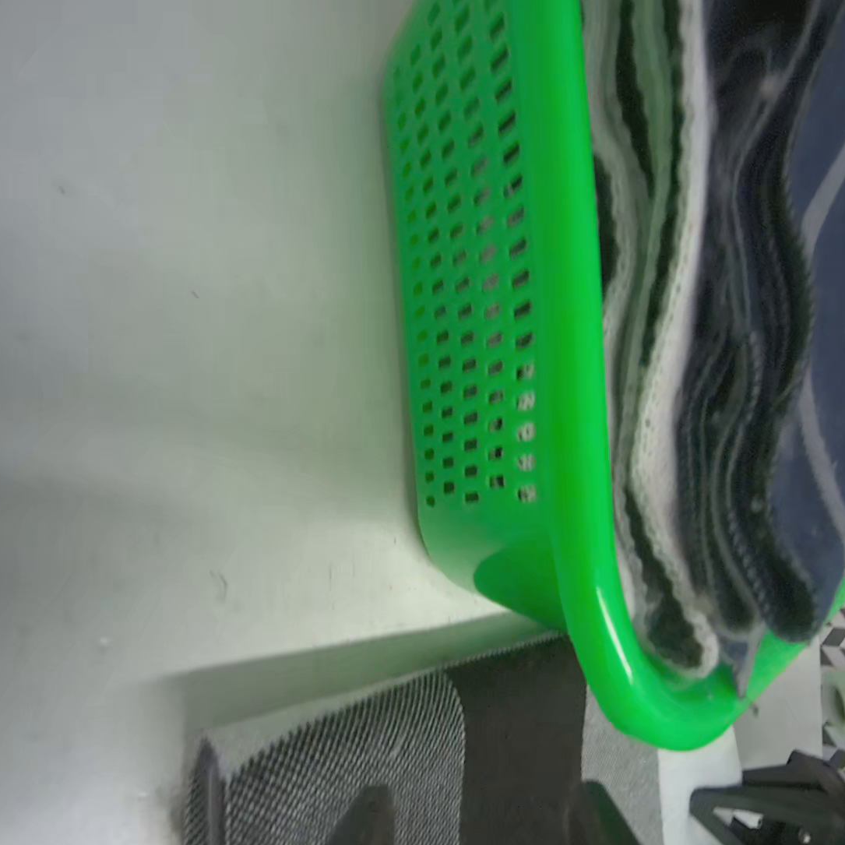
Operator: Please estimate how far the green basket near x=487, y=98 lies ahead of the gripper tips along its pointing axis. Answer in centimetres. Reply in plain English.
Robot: The green basket: 10.4cm.
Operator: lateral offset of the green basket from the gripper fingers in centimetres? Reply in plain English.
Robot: 1.5cm to the right, approximately.
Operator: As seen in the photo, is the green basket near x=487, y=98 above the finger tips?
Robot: Yes.
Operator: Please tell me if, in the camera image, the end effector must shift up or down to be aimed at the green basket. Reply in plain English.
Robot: Shift up.
